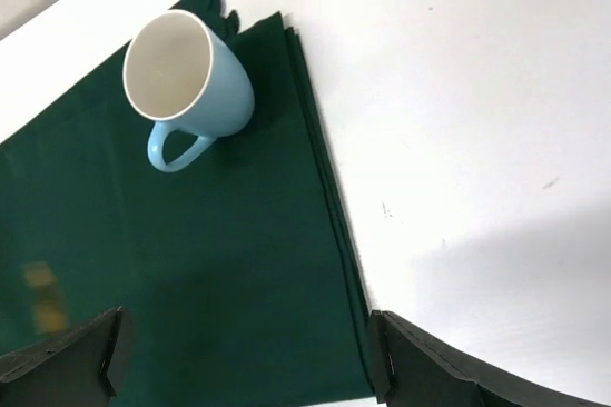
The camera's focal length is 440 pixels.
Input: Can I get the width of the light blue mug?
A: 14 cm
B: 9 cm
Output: B
